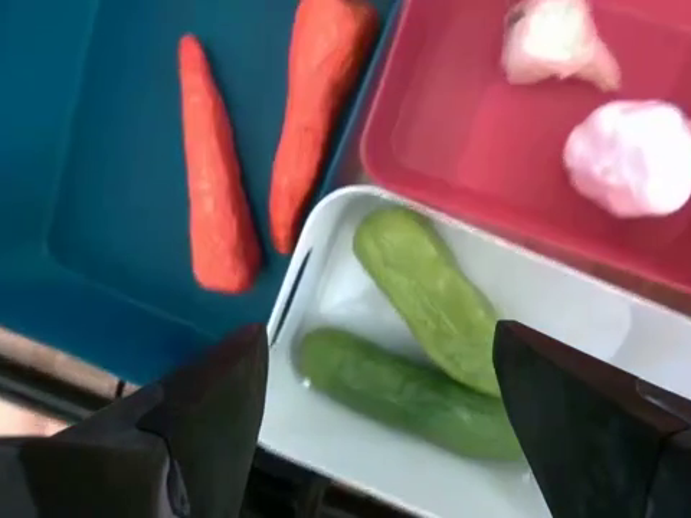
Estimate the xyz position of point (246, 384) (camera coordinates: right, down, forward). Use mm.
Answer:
(-19, 24, 88)

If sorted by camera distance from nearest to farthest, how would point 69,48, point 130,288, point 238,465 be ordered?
point 238,465, point 69,48, point 130,288

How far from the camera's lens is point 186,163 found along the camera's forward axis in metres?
0.282

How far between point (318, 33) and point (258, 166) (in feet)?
0.276

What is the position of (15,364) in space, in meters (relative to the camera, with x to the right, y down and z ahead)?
(-0.234, 0.075, 0.323)

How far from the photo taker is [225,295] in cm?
29.8

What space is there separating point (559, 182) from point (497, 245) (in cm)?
4.8

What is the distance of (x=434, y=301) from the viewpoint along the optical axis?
23.5cm

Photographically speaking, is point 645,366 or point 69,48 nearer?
point 645,366

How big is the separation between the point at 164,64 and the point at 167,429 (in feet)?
0.869

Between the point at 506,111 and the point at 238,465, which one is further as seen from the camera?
the point at 506,111

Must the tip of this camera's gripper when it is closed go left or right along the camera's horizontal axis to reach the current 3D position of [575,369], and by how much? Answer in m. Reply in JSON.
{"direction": "right", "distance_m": 0.030}

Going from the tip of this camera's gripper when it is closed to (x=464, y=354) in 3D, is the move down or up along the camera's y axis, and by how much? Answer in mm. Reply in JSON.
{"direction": "down", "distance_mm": 29}

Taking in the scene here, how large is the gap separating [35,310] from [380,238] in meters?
0.205

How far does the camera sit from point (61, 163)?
29.3 centimetres

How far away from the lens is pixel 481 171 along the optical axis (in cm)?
26.3

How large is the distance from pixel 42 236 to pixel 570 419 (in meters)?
0.331

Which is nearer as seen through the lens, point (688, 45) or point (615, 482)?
point (615, 482)

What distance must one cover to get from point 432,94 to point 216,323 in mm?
193

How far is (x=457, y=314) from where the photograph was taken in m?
0.235

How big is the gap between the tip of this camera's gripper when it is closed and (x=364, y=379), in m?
0.160

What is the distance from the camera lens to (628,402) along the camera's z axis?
0.219 ft

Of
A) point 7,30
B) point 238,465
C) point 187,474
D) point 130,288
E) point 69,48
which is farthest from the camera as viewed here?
point 130,288

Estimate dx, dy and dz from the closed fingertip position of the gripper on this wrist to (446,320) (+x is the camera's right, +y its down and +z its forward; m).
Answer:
(0.043, 0.011, 0.126)

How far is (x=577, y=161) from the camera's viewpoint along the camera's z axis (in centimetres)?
23.2

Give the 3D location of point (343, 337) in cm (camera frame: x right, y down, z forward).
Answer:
(-0.1, 4.6, 27.3)

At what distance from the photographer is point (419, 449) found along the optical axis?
26.4 cm
